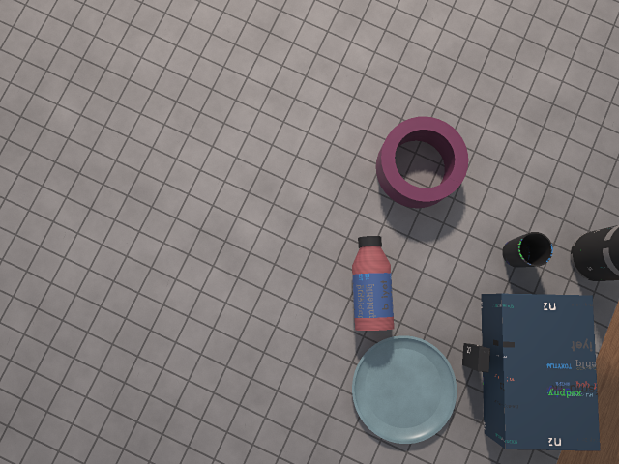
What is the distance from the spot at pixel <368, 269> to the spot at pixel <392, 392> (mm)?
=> Around 165 millimetres.
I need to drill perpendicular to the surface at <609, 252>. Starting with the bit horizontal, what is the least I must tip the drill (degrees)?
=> Around 0 deg.
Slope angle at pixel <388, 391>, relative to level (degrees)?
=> Around 0 deg.
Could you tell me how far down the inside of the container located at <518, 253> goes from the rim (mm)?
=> Around 55 millimetres.
